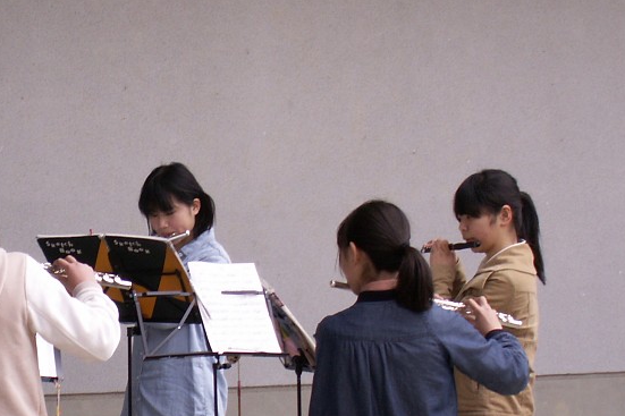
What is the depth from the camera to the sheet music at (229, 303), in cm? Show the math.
Edge pixels: (187, 263), (281, 353)
Real span parallel to the image plane ≈ 33.8 cm
Apparent span = sqrt((281 - 187)^2 + (353 - 263)^2) = 130 px
Focal length ≈ 1380 px
Distance from the camera = focal length * real span / apparent span = 1380 * 33.8 / 130 = 358.8 cm
